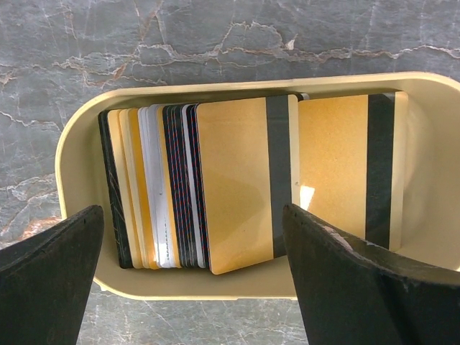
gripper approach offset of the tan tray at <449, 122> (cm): 2.3
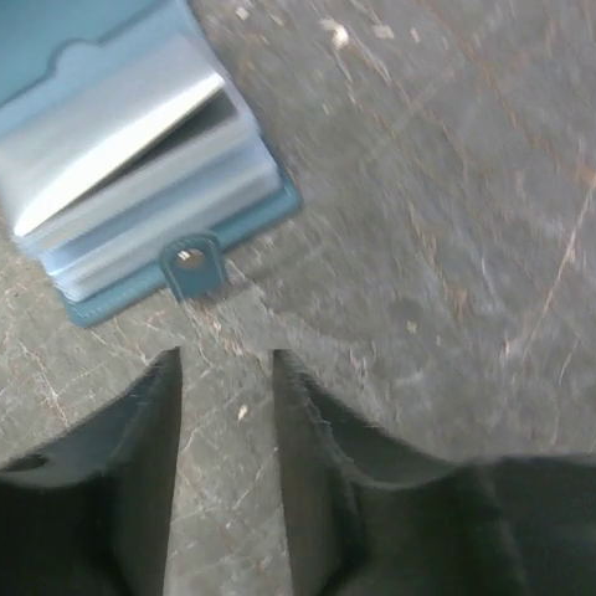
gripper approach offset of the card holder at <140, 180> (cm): 7.5
